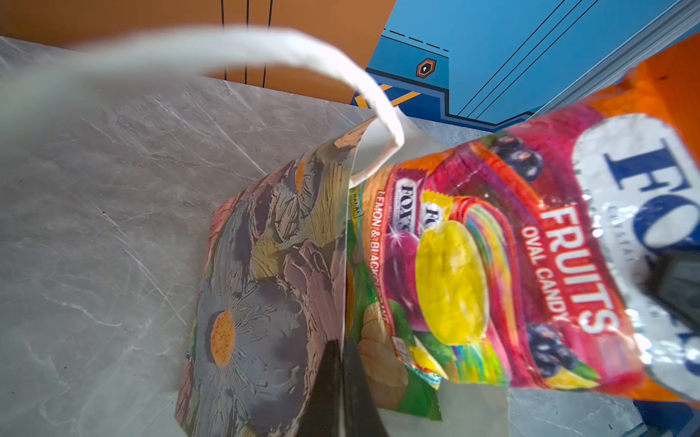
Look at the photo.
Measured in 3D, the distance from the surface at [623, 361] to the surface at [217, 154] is 46.4 centimeters.
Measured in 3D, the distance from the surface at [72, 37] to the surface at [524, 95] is 97.0 centimeters.
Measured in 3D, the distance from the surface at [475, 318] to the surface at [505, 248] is 3.2 centimeters.
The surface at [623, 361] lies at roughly 8.7 centimeters from the camera.
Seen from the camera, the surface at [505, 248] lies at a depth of 10.4 centimeters.
